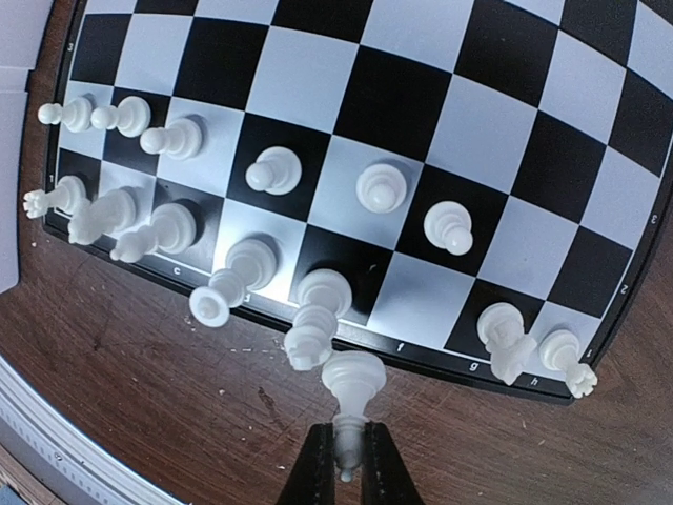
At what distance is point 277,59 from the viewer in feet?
0.35

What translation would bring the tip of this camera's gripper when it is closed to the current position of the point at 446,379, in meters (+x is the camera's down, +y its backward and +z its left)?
(-0.001, -0.044, -0.041)

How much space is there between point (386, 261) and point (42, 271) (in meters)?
0.21

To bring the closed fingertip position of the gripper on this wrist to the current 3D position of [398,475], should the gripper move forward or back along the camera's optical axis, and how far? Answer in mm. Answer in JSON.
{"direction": "back", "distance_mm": 26}

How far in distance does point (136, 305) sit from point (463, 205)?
0.533 feet

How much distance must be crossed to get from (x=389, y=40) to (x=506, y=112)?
0.146 feet

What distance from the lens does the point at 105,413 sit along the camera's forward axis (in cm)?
20.1

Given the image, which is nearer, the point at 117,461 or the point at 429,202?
the point at 429,202

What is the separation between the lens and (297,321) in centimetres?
10.1

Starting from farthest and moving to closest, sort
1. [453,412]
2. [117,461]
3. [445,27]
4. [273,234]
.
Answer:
[117,461] > [453,412] > [273,234] > [445,27]

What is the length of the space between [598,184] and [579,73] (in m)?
0.04

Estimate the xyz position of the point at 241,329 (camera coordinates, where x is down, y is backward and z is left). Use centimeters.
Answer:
(3.7, -16.0, 4.7)

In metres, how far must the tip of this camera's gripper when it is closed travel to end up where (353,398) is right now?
0.01

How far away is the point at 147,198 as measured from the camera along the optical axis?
12.7 cm

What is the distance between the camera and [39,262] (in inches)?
6.62

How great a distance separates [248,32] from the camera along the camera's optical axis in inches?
4.11

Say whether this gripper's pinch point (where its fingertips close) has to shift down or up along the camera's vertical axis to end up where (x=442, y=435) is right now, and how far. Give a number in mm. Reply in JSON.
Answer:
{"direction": "down", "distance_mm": 43}

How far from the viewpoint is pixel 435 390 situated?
0.16 metres

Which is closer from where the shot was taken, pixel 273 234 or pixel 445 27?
pixel 445 27

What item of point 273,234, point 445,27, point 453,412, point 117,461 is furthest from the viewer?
point 117,461

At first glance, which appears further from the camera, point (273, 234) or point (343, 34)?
point (273, 234)

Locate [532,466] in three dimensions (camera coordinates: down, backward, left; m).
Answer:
(0.133, -0.169, -0.117)

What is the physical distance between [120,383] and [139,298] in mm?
74

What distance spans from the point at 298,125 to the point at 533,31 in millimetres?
88

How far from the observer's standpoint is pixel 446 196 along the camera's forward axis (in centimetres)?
11.4

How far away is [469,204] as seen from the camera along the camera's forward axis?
0.11m

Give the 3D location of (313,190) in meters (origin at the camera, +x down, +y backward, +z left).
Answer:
(-0.020, -0.119, 0.009)
